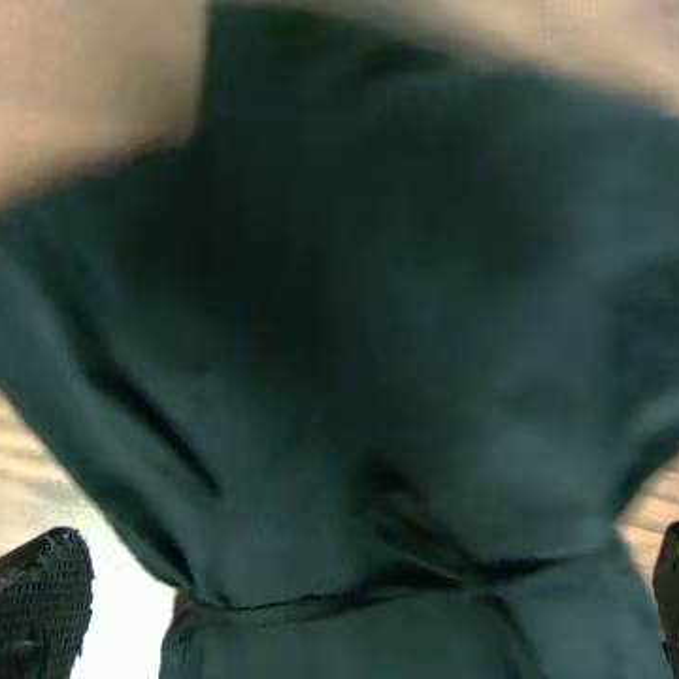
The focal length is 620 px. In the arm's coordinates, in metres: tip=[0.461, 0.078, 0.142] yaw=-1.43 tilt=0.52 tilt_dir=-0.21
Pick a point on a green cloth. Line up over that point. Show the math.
Green cloth: pixel (346, 331)
Going straight down, the gripper lands at: (293, 454)
Gap right in the picture ~ 0.016 m
Gap up in the picture ~ 0.040 m
Picture right, in the arm's axes = (cos(yaw), sin(yaw)) = (cos(-1.43), sin(-1.43)) = (0.140, -0.990)
Picture up, in the arm's axes = (-sin(yaw), cos(yaw)) = (0.990, 0.140)
Move = gap right * picture right + gap up * picture up = 0.016 * (0.140, -0.990) + 0.040 * (0.990, 0.140) = (0.042, -0.010) m
New position = tip + move = (0.461, 0.078) + (0.042, -0.010) = (0.503, 0.068) m
Distance to move = sqrt(0.042**2 + (-0.010)**2) = 0.043 m
Already lined up (within 0.02 m)? 0.043 >= 0.02, so no
